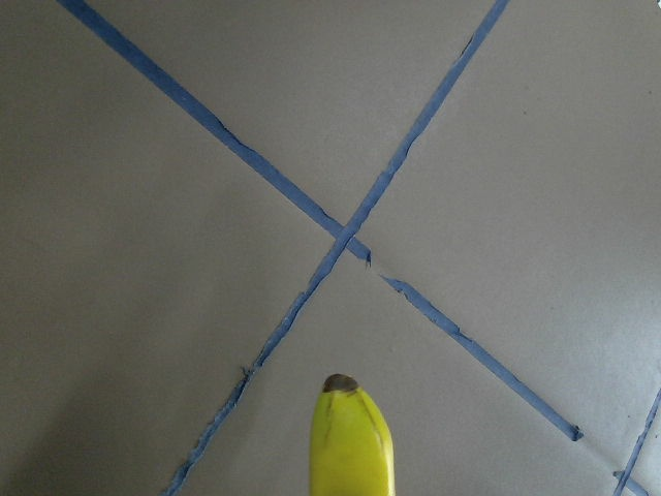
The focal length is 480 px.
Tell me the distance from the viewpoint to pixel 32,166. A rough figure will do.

0.25 meters

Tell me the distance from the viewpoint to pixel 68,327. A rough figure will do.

0.26 meters

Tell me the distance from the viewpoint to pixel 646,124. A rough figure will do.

0.47 meters

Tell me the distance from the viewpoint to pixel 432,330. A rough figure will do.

0.36 meters

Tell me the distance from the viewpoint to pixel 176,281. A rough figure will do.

0.28 meters

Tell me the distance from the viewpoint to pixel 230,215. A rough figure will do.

0.30 meters

